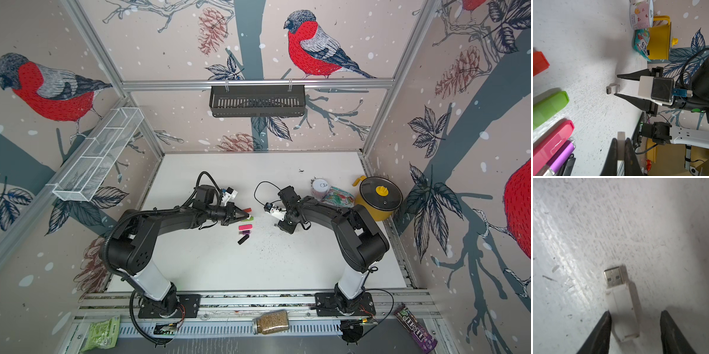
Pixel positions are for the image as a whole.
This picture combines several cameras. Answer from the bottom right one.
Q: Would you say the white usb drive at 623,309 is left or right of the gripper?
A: Left
